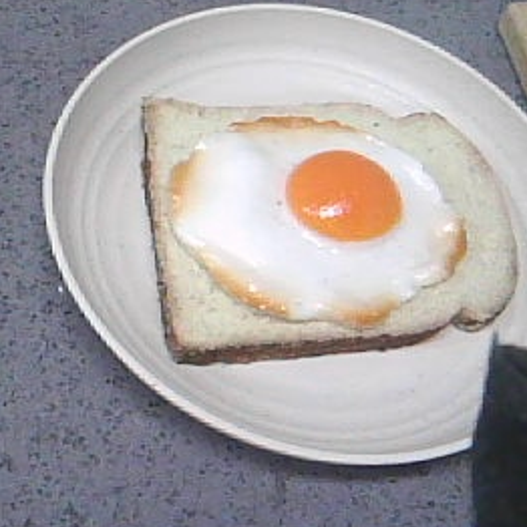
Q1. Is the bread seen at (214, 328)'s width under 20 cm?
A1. yes

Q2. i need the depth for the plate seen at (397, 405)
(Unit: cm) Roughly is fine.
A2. 33 cm

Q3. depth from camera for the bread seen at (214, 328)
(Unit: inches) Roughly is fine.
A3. 13 in

